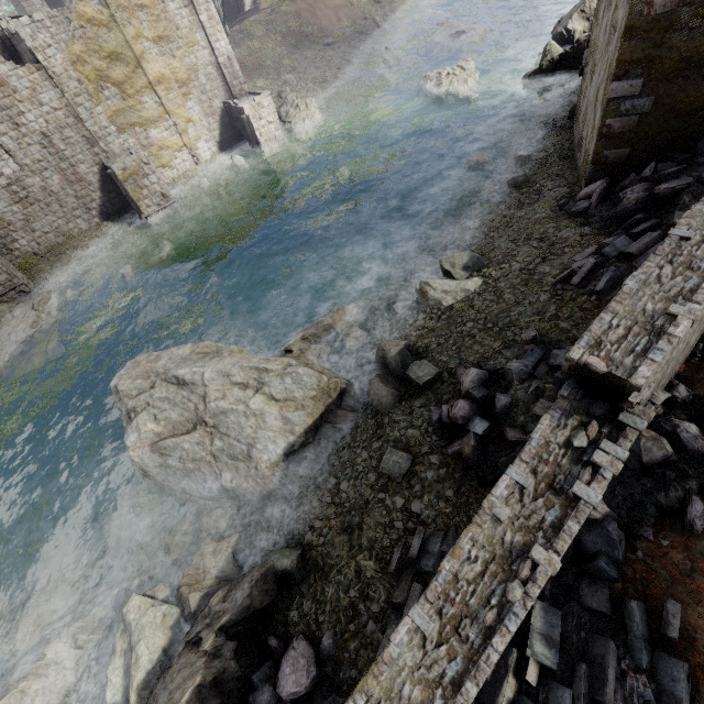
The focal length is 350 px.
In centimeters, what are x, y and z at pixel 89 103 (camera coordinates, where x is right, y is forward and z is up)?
(-1538, 2064, 1455)

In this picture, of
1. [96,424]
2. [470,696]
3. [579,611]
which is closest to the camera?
[470,696]

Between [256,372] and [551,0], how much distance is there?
46.2 meters

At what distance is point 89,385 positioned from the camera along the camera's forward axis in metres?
16.3

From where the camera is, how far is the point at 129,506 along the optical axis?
11742mm

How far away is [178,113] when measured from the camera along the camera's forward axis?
23609mm

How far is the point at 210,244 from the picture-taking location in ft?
69.0

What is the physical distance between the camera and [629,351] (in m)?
4.19

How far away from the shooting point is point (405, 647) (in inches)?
156

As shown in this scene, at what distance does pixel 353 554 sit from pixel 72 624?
25.0ft

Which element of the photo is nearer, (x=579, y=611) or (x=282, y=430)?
(x=579, y=611)

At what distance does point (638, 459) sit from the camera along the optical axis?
5613mm

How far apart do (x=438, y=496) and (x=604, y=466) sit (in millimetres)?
3615

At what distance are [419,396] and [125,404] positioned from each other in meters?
8.79

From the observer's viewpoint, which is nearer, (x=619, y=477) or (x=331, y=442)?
(x=619, y=477)

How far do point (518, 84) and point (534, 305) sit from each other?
21353mm

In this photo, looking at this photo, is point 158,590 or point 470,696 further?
point 158,590

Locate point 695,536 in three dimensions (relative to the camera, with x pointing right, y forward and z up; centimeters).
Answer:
(505, 517, -271)

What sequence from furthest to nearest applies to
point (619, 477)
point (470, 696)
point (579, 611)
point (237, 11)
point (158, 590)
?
point (237, 11), point (158, 590), point (619, 477), point (579, 611), point (470, 696)

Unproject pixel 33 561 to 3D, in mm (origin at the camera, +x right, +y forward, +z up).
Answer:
(-10432, 11531, -6865)

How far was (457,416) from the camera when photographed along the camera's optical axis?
7.43 meters

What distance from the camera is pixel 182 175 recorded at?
25391 mm

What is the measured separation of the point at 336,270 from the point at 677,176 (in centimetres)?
1201
